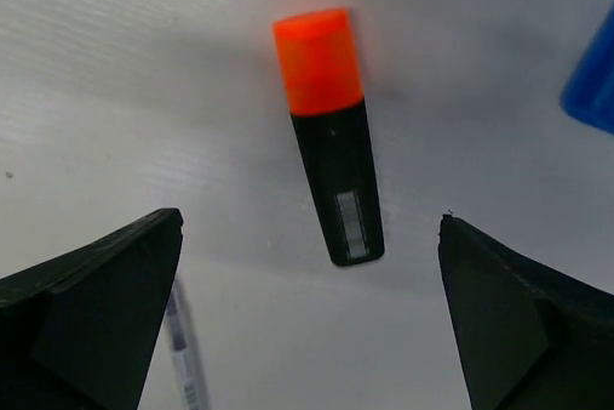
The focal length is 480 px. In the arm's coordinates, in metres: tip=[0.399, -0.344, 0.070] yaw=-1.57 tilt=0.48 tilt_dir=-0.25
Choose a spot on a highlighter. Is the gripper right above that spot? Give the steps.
Highlighter: pixel (316, 44)
Going straight down, the gripper lands at: (296, 165)
Error right in the picture ≈ 0.006 m
Error up in the picture ≈ 0.050 m
Picture right, in the arm's axes = (cos(yaw), sin(yaw)) = (cos(-1.57), sin(-1.57)) = (0.001, -1.000)
Picture up, in the arm's axes = (-sin(yaw), cos(yaw)) = (1.000, 0.001)
Move = error right × picture right + error up × picture up = 0.006 × (0.001, -1.000) + 0.050 × (1.000, 0.001) = (0.050, -0.006) m
Goal = tip + move = (0.399, -0.344) + (0.050, -0.006) = (0.449, -0.350) m
Distance to move = √(0.050² + (-0.006)²) = 0.050 m
Lined up (within 0.02 m)? 0.050 ≥ 0.02, so no
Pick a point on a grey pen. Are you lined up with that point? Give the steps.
Grey pen: pixel (184, 348)
Going straight down, the gripper lands at: (296, 165)
Error right in the picture ≈ -0.056 m
Error up in the picture ≈ -0.096 m
Picture right, in the arm's axes = (cos(yaw), sin(yaw)) = (cos(-1.57), sin(-1.57)) = (0.001, -1.000)
Picture up, in the arm's axes = (-sin(yaw), cos(yaw)) = (1.000, 0.001)
Move = error right × picture right + error up × picture up = -0.056 × (0.001, -1.000) + (-0.096) × (1.000, 0.001) = (-0.096, 0.056) m
Goal = tip + move = (0.399, -0.344) + (-0.096, 0.056) = (0.303, -0.288) m
Distance to move = √((-0.096)² + 0.056²) = 0.111 m
Lined up (within 0.02 m)? 0.111 ≥ 0.02, so no
